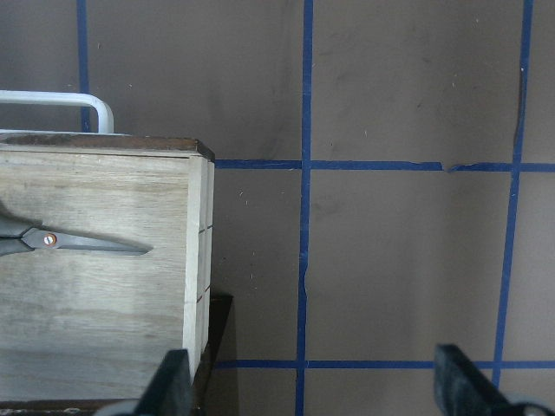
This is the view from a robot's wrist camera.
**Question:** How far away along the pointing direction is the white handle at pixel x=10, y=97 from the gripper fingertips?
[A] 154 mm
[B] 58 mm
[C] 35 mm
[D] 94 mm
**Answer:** [A] 154 mm

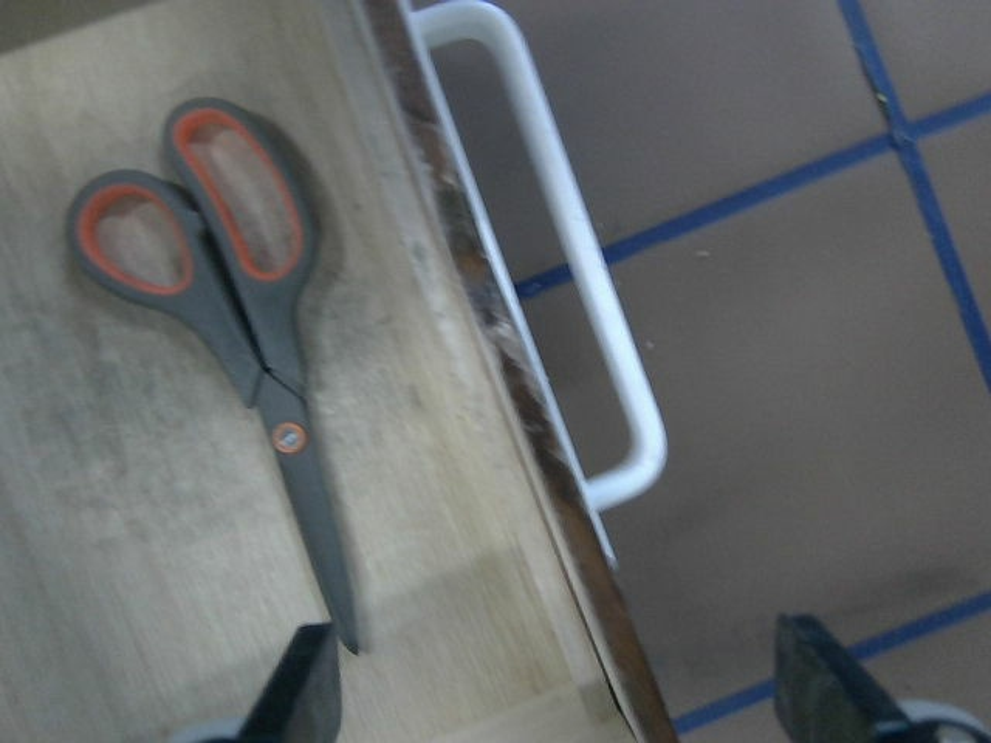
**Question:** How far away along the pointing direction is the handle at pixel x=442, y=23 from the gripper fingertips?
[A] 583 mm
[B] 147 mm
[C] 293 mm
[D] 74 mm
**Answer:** [D] 74 mm

